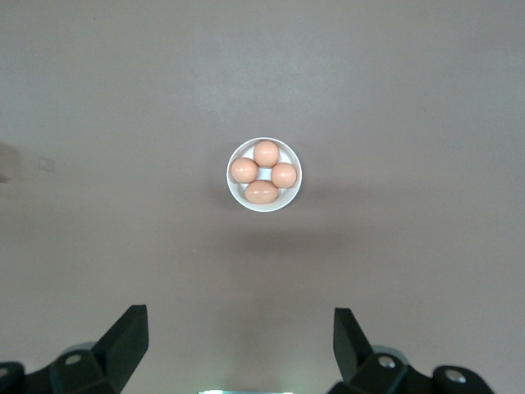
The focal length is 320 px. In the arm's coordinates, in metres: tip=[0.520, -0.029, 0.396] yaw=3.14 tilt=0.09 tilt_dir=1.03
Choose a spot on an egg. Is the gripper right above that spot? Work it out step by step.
Egg: at (261, 192)
Spot straight below the gripper: (265, 192)
Error right in the image ≈ -0.007 m
Error up in the image ≈ 0.001 m
Image right, in the arm's axes = (cos(yaw), sin(yaw)) = (cos(3.14), sin(3.14)) = (-1.000, 0.002)
Image up, in the arm's axes = (-sin(yaw), cos(yaw)) = (-0.002, -1.000)
Move = error right × image right + error up × image up = -0.007 × (-1.000, 0.002) + 0.001 × (-0.002, -1.000) = (0.007, -0.001) m
Target = tip + move = (0.520, -0.029) + (0.007, -0.001) = (0.527, -0.030) m
Length of the move = √(0.007² + (-0.001)²) = 0.007 m
Lined up (within 0.02 m)? 0.007 < 0.02, so yes
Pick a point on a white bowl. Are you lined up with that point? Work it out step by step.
White bowl: at (244, 151)
Spot straight below the gripper: (265, 192)
Error right in the image ≈ -0.034 m
Error up in the image ≈ 0.065 m
Image right, in the arm's axes = (cos(yaw), sin(yaw)) = (cos(3.14), sin(3.14)) = (-1.000, 0.002)
Image up, in the arm's axes = (-sin(yaw), cos(yaw)) = (-0.002, -1.000)
Move = error right × image right + error up × image up = -0.034 × (-1.000, 0.002) + 0.065 × (-0.002, -1.000) = (0.034, -0.065) m
Target = tip + move = (0.520, -0.029) + (0.034, -0.065) = (0.554, -0.094) m
Length of the move = √(0.034² + (-0.065)²) = 0.073 m
Lined up (within 0.02 m)? 0.073 ≥ 0.02, so no
